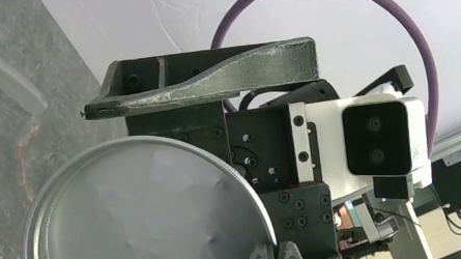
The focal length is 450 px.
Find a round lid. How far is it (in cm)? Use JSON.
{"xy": [150, 223], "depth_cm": 15.5}
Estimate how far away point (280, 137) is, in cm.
25.3
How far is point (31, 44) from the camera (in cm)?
59.2
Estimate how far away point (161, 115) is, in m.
0.23
